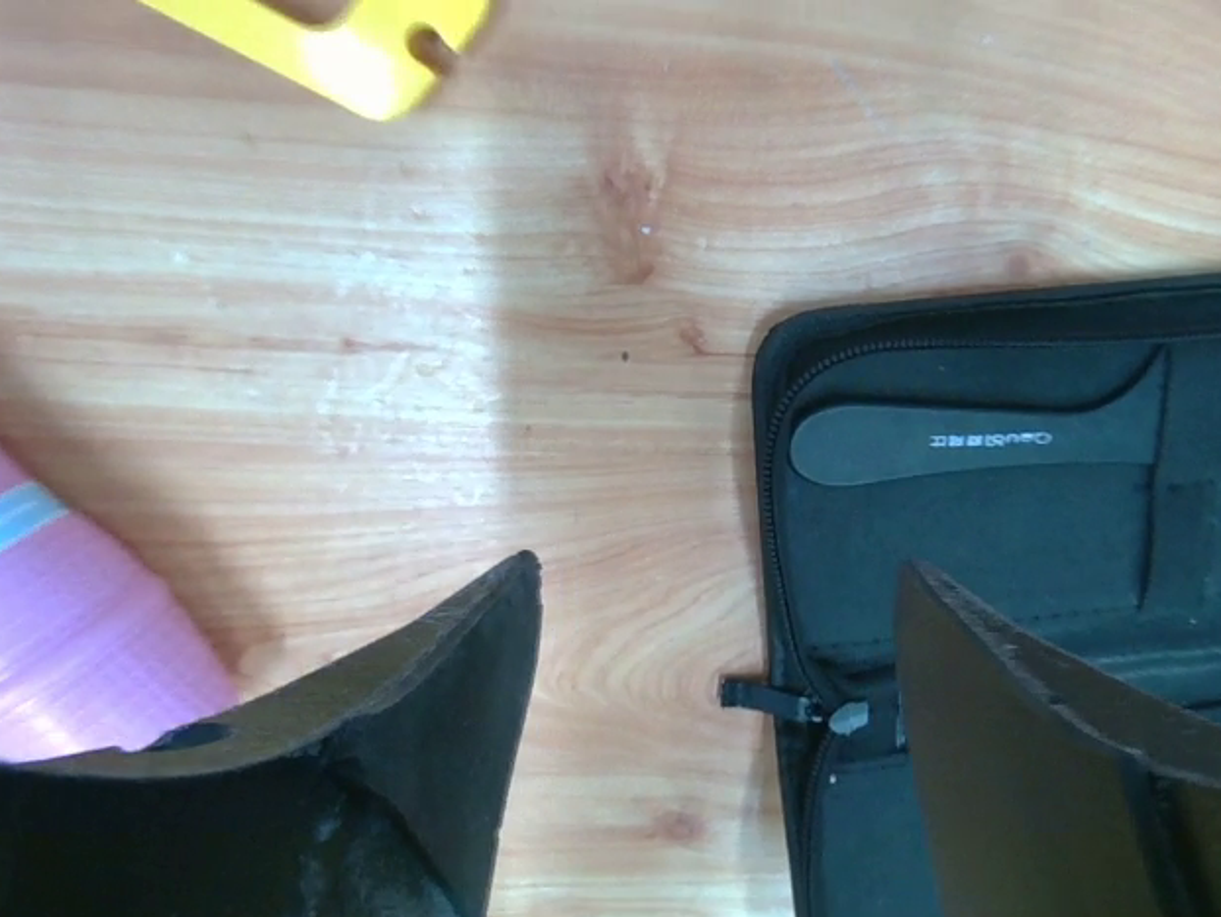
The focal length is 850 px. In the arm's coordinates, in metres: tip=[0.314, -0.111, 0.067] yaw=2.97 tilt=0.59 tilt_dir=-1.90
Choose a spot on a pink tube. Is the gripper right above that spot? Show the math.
Pink tube: pixel (46, 656)
Where the gripper would land: (689, 474)
Gap right in the picture ≈ -0.127 m
Gap up in the picture ≈ -0.022 m
Picture right, in the arm's axes = (cos(yaw), sin(yaw)) = (cos(2.97), sin(2.97)) = (-0.985, 0.171)
Picture up, in the arm's axes = (-sin(yaw), cos(yaw)) = (-0.171, -0.985)
Move = gap right × picture right + gap up × picture up = -0.127 × (-0.985, 0.171) + (-0.022) × (-0.171, -0.985) = (0.129, 0.000) m
New position = tip + move = (0.314, -0.111) + (0.129, 0.000) = (0.443, -0.111) m
Distance to move = √(0.129² + 0.000²) = 0.129 m
Lined up (within 0.02 m)? 0.129 ≥ 0.02, so no
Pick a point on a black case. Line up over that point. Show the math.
Black case: pixel (1202, 462)
Where the gripper would land: (689, 474)
Gap right in the picture ≈ 0.130 m
Gap up in the picture ≈ 0.003 m
Picture right, in the arm's axes = (cos(yaw), sin(yaw)) = (cos(2.97), sin(2.97)) = (-0.985, 0.171)
Picture up, in the arm's axes = (-sin(yaw), cos(yaw)) = (-0.171, -0.985)
Move = gap right × picture right + gap up × picture up = 0.130 × (-0.985, 0.171) + 0.003 × (-0.171, -0.985) = (-0.129, 0.019) m
New position = tip + move = (0.314, -0.111) + (-0.129, 0.019) = (0.185, -0.092) m
Distance to move = √((-0.129)² + 0.019²) = 0.130 m
Lined up already (within 0.02 m)? 0.130 ≥ 0.02, so no
